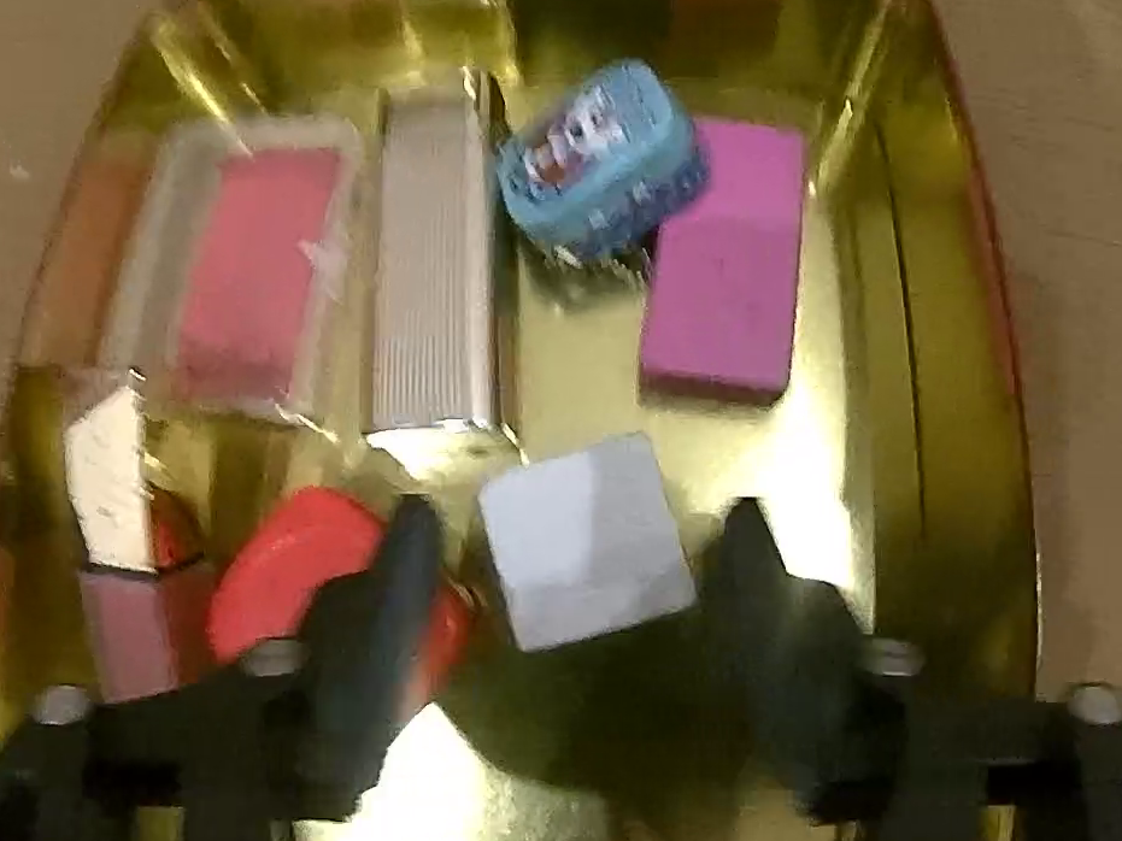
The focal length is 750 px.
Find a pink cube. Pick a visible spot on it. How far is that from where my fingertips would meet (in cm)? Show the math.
Where the fingertips would meet: pixel (577, 519), depth ≈ 13.1 cm
Pink cube: pixel (720, 319), depth ≈ 14.0 cm
Ahead = object depth − fingertip depth = 14.0 − 13.1 = 0.9 cm
Right of the fingertips ≈ 2.7 cm
Down from the fingertips ≈ -3.6 cm
Straight-line distance = √(ahead² + right² + down²) = √(0.9² + 2.7² + (-3.6)²) = 4.6 cm
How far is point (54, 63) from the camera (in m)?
0.206
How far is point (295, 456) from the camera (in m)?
0.148
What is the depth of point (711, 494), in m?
0.144
